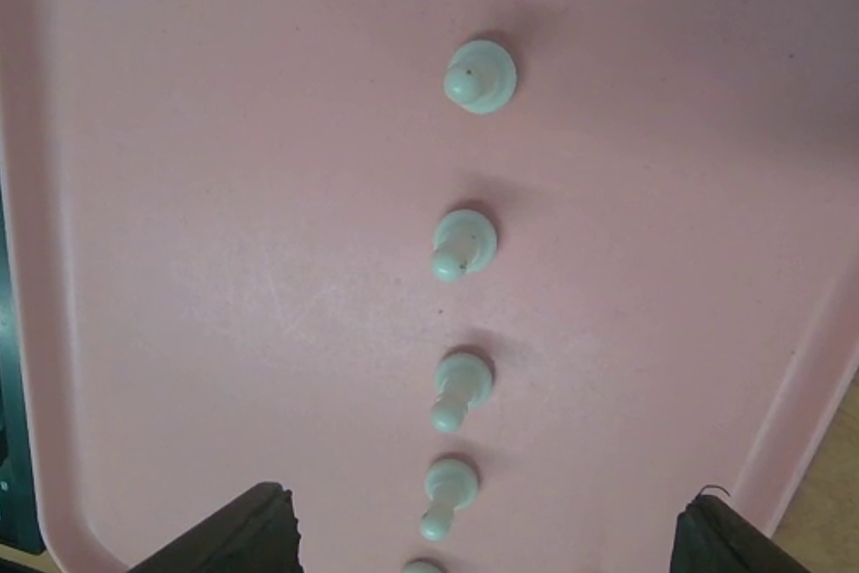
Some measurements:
1. For alignment with the pink tray seen at <761, 67>, what lateral step should the arm take?
right by 2.2 inches
2. Is 2 inches more than the distance from the fingertips to the white pawn seen at <451, 478>? Answer yes or no.
no
3. Teleop check: in the wrist view, should I jog up or down to line up with the pink tray seen at <761, 67>, and how far?
up by 2.1 inches
